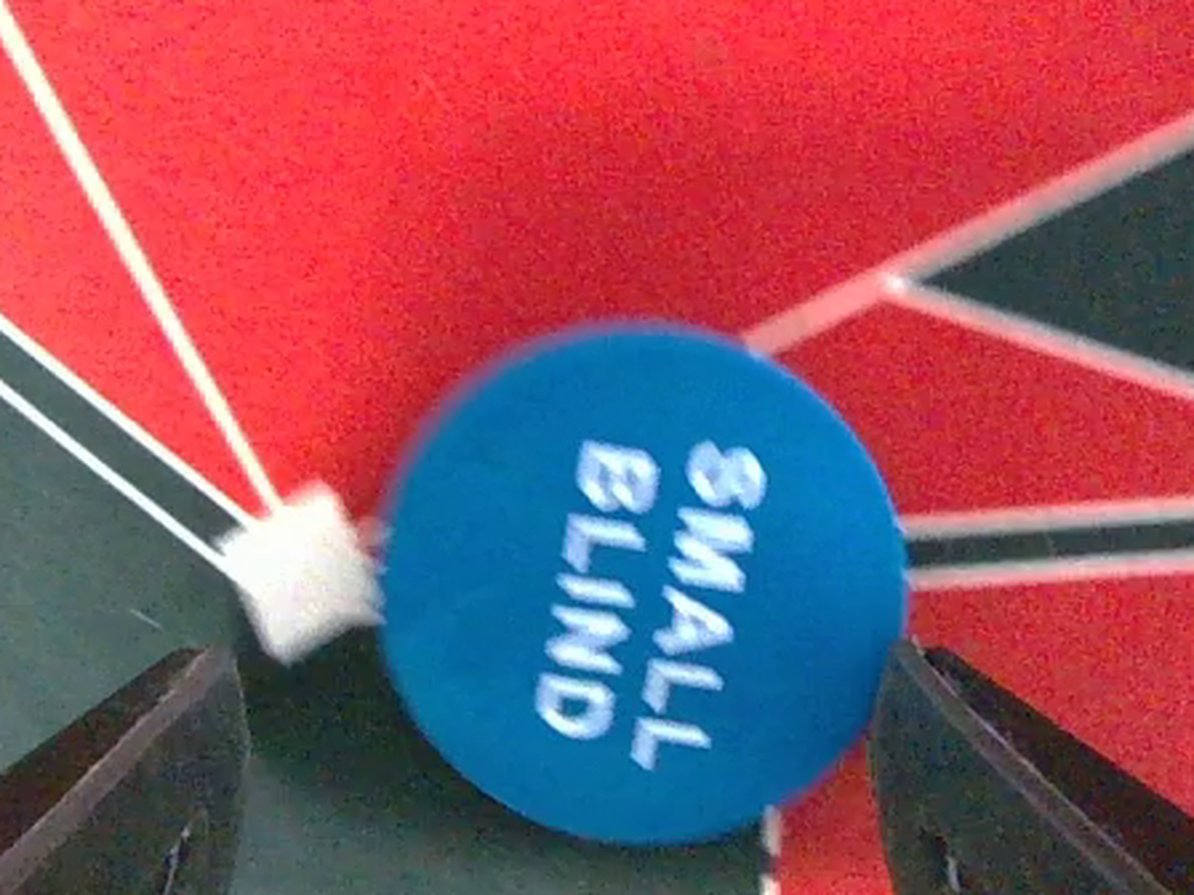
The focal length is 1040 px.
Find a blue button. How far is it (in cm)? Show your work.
Pixel: (643, 582)
Endpoints: (623, 843), (666, 325)
Apparent size = √((666 - 623)² + (843 - 325)²) = 520 px
True size ≈ 4.5 cm
Depth = focal length · true size / apparent size = 1040 · 4.5 / 520 = 9.0 cm
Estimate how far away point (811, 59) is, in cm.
9.0
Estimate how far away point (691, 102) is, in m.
0.091
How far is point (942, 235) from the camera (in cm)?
9.2
